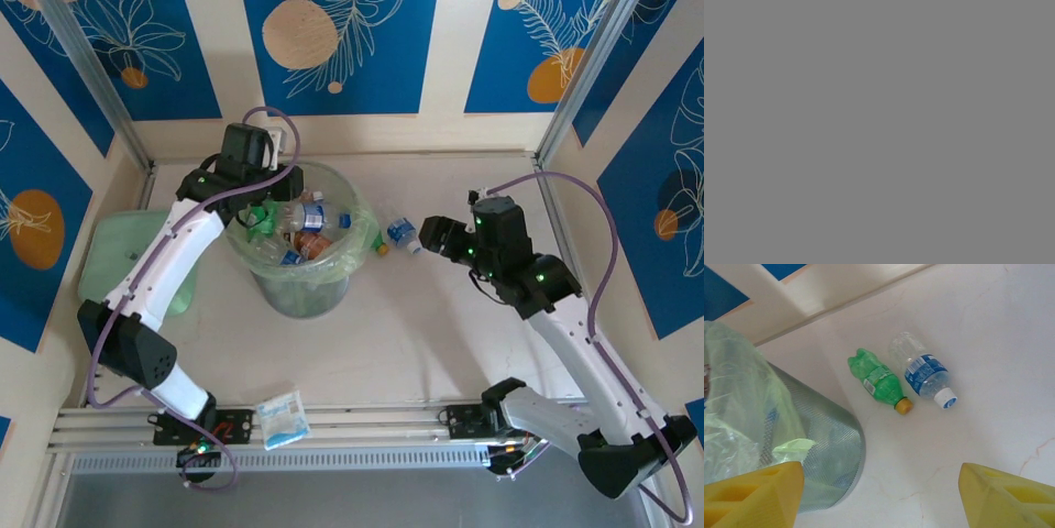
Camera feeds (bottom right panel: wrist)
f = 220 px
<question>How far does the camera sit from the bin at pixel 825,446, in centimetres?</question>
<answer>31.4 cm.</answer>
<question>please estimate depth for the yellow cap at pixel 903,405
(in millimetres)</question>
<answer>383 mm.</answer>
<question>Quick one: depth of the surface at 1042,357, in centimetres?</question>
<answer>33.0 cm.</answer>
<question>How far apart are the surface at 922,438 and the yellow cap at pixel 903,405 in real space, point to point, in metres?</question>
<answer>0.065 m.</answer>
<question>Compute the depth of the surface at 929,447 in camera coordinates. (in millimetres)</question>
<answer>363 mm.</answer>
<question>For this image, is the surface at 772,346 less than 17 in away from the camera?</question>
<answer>No.</answer>
